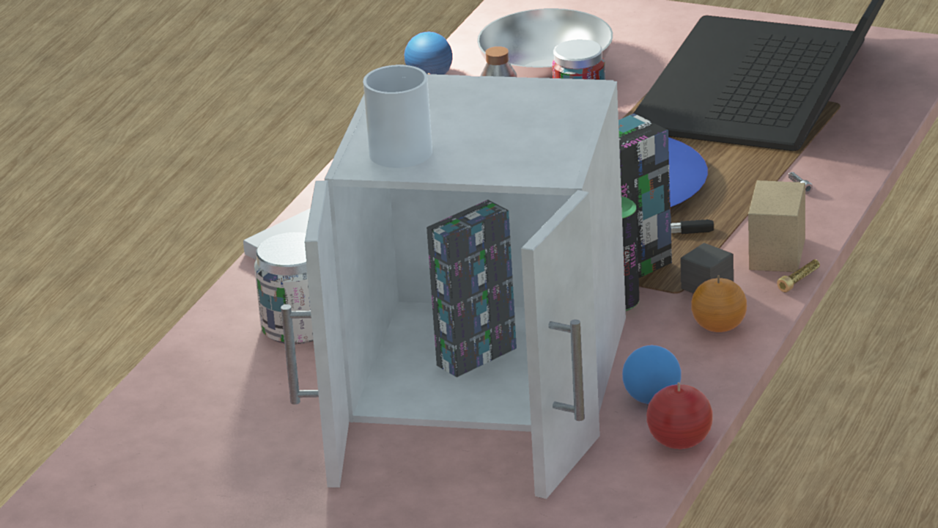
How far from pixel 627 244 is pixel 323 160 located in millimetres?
2244

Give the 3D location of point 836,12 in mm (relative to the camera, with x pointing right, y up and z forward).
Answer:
(734, 501, 6366)

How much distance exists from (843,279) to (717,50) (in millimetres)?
1169

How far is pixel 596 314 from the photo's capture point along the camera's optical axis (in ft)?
11.66

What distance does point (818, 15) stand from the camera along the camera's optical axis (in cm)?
635.9

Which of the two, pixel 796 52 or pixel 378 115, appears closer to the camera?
pixel 378 115

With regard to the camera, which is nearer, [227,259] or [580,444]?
[580,444]

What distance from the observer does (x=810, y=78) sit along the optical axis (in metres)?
4.27

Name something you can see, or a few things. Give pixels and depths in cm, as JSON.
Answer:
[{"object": "bolt", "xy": [796, 276], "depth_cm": 382.0}]

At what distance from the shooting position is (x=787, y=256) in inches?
151.35

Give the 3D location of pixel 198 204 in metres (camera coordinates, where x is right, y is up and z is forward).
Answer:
(-0.493, 0.109, 5.816)

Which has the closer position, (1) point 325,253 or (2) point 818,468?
(1) point 325,253

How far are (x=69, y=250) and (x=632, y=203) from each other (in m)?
2.15

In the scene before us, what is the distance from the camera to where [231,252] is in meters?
5.65

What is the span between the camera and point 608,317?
3.64m

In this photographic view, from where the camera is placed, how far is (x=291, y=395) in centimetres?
346.9

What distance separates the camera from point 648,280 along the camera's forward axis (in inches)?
151.65

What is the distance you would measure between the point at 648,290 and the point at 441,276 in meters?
0.33
